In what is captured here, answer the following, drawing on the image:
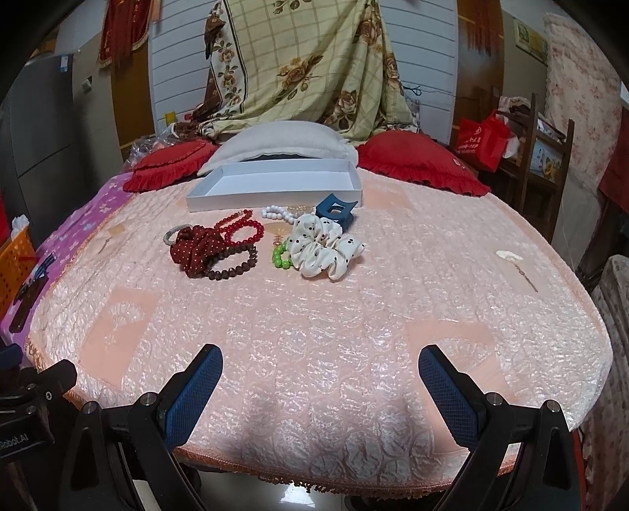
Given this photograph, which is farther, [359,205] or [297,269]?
[359,205]

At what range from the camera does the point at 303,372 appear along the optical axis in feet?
0.63

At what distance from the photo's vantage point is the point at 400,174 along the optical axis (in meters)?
0.55

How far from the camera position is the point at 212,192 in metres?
0.49

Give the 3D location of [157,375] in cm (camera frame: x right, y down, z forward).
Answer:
(-15.0, 9.1, 17.9)

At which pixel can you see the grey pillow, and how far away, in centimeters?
(274, 143), 54.4 centimeters

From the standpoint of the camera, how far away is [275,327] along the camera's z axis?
0.23 meters

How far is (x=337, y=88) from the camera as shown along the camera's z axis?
848 millimetres

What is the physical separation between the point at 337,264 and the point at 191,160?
0.58 meters

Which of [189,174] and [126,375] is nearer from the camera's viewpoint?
[126,375]

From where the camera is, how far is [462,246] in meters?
0.33

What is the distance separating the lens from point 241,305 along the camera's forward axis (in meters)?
0.25

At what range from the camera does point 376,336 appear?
8.63 inches

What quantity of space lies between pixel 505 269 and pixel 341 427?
332mm

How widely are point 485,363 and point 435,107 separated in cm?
142.0

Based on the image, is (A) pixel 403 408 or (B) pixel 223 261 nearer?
(A) pixel 403 408

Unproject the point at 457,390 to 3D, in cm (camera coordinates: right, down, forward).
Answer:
(4.9, 3.9, 6.8)

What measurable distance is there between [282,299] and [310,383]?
98 mm
